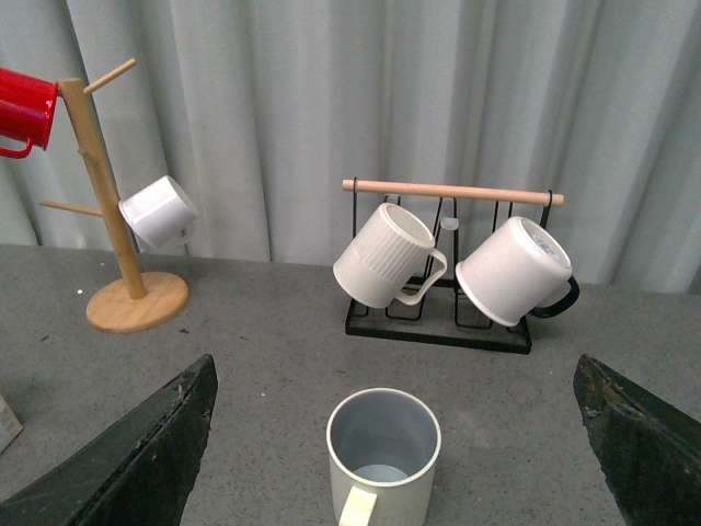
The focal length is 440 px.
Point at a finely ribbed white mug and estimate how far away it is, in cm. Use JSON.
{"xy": [383, 255], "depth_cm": 46.9}
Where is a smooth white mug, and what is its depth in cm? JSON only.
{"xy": [514, 271], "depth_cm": 44.0}
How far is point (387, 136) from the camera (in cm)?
61.3
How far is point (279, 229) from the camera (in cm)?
68.6
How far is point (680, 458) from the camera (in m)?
0.070
